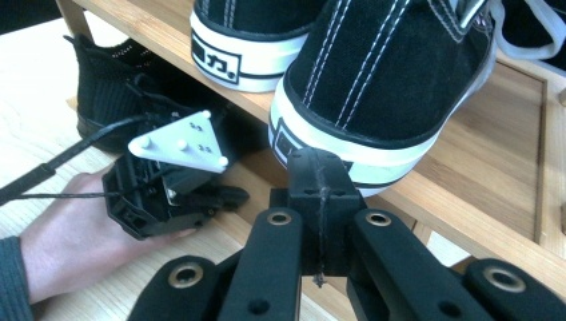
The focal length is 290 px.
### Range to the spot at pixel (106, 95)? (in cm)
About 28.9 centimeters from the camera.

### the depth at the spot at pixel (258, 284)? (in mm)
It's about 53 millimeters away.

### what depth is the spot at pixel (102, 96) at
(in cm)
28.8 centimeters, roughly.

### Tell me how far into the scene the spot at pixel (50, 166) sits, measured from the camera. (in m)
I'd say 0.194 meters.

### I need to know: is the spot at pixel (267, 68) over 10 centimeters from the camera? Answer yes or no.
Yes.

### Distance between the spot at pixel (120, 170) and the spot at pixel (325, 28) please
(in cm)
About 16.9 centimeters apart.

